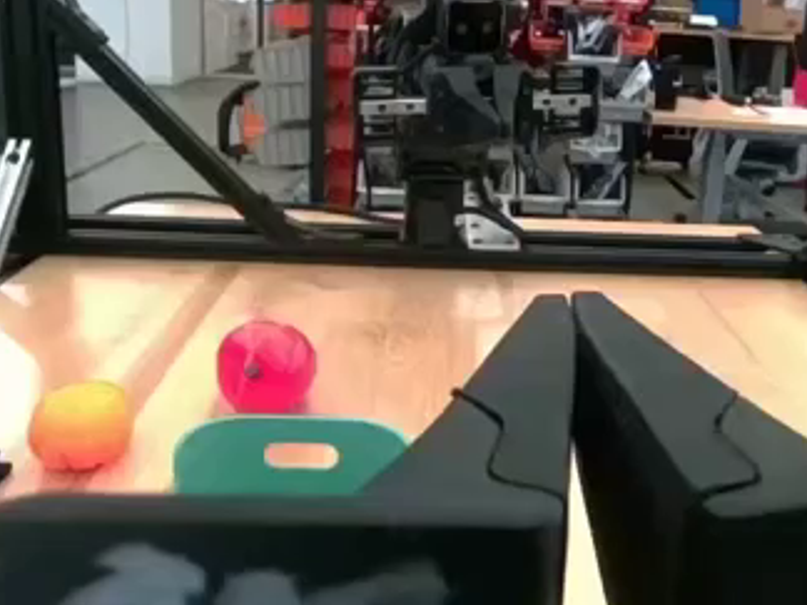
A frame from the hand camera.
### Is there more horizontal room between the red fruit @ column 265, row 354 and the right edge of the photo than between it and the left edge?
Yes

### In pixel coordinates, is x of the round orange toy fruit @ column 80, row 422 minus x of the red fruit @ column 265, row 354 negative or positive?
Negative

### Stitching this image onto the left end of a panorama, would the round orange toy fruit @ column 80, row 422 sit nearer the stitch line than the far edge?
No

